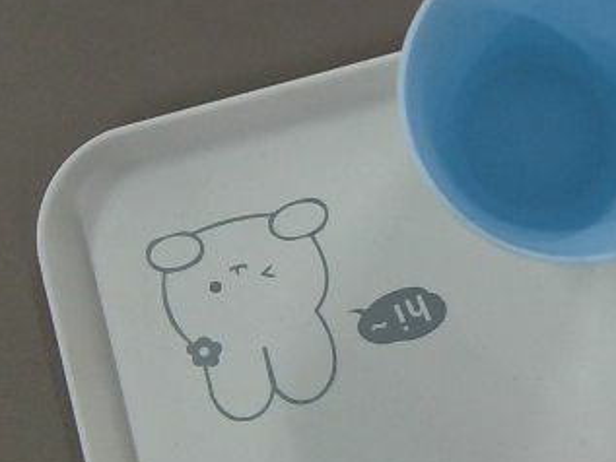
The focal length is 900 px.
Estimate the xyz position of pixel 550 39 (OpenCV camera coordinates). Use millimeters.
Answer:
(70, -55, 254)

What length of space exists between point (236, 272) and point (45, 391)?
0.235 feet

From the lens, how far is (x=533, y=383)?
0.276 meters

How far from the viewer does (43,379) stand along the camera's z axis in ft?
0.989

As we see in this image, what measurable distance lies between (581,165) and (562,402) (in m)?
0.073

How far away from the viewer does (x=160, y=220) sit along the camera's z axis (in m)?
0.296

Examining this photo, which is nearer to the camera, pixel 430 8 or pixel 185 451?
pixel 430 8

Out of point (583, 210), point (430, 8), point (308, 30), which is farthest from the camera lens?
point (308, 30)

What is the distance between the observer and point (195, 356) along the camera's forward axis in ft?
0.962

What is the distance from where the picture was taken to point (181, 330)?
0.294 m

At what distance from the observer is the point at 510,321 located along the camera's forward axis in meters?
0.277

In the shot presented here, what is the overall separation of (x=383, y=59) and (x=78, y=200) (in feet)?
0.352

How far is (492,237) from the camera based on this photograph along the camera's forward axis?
0.639 ft

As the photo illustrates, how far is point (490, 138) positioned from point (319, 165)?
55 mm

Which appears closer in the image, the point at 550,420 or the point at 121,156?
the point at 550,420

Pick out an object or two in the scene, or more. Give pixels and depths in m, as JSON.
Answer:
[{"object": "blue cup", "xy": [570, 92], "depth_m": 0.269}]

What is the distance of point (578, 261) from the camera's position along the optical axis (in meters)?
0.191

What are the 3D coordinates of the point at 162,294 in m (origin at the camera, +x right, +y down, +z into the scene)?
(-0.046, 0.020, 0.295)
